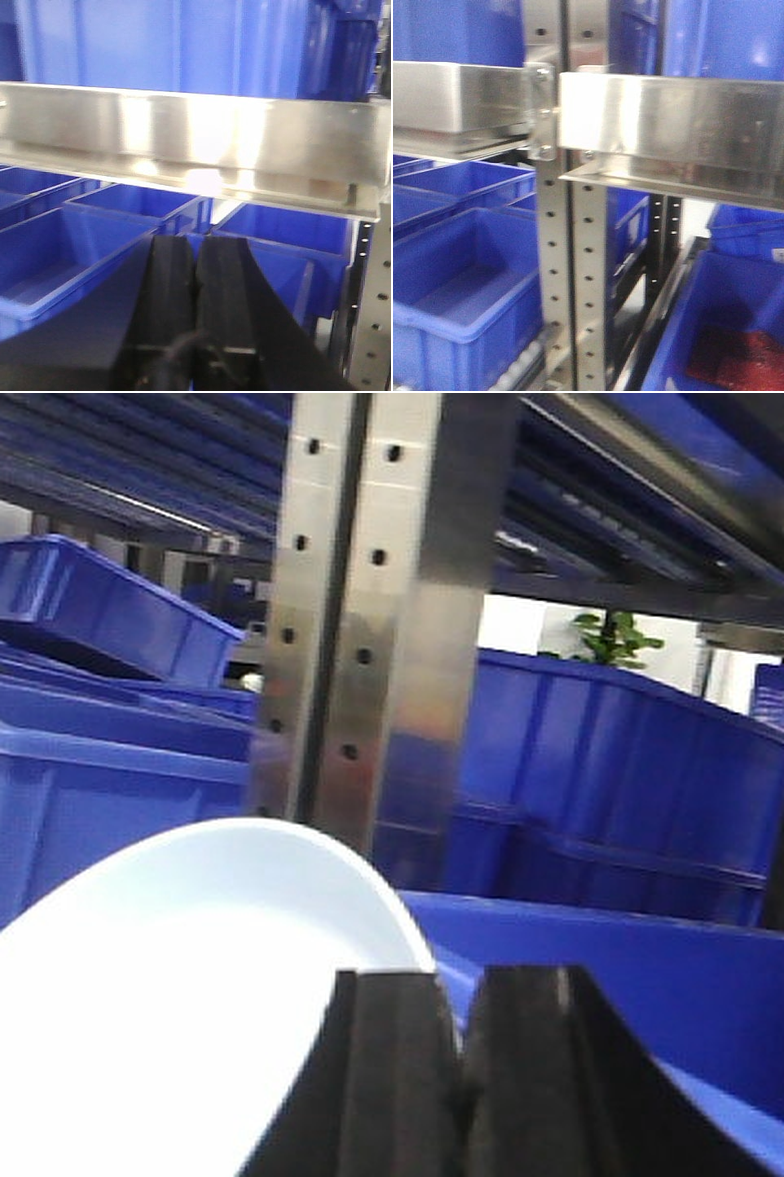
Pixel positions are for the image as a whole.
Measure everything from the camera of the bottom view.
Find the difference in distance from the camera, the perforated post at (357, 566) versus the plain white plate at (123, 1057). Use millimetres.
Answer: 245 mm
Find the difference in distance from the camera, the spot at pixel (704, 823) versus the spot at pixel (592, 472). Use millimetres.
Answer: 157 mm
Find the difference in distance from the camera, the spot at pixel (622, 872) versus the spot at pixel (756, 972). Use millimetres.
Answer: 293 mm
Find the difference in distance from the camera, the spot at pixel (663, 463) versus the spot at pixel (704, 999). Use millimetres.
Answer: 192 mm
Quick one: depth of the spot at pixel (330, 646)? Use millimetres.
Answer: 535 mm
